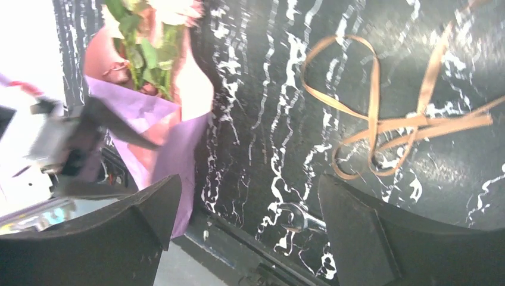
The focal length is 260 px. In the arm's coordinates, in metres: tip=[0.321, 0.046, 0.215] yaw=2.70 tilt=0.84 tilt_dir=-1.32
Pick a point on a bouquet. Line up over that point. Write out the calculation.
Bouquet: at (186, 89)
Going straight down, the gripper lands at: (348, 125)
Gap right in the picture ≈ -0.282 m
Gap up in the picture ≈ 0.036 m
Picture right, in the arm's axes = (cos(yaw), sin(yaw)) = (cos(2.70), sin(2.70)) = (-0.904, 0.427)
Picture up, in the arm's axes = (-sin(yaw), cos(yaw)) = (-0.427, -0.904)
Move = gap right * picture right + gap up * picture up = -0.282 * (-0.904, 0.427) + 0.036 * (-0.427, -0.904) = (0.240, -0.153) m
Goal = tip + move = (0.321, 0.046) + (0.240, -0.153) = (0.561, -0.107) m
Distance to move = sqrt(0.240^2 + (-0.153)^2) = 0.285 m
Lined up before the move (within 0.02 m)? 0.285 >= 0.02, so no
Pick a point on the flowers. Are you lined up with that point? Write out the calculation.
Flowers: at (148, 42)
Going straight down, the gripper lands at: (348, 125)
Gap right in the picture ≈ -0.320 m
Gap up in the picture ≈ 0.114 m
Picture right, in the arm's axes = (cos(yaw), sin(yaw)) = (cos(2.70), sin(2.70)) = (-0.904, 0.427)
Picture up, in the arm's axes = (-sin(yaw), cos(yaw)) = (-0.427, -0.904)
Move = gap right * picture right + gap up * picture up = -0.320 * (-0.904, 0.427) + 0.114 * (-0.427, -0.904) = (0.241, -0.240) m
Goal = tip + move = (0.321, 0.046) + (0.241, -0.240) = (0.562, -0.194) m
Distance to move = sqrt(0.241^2 + (-0.240)^2) = 0.340 m
Lined up (within 0.02 m)? 0.340 >= 0.02, so no
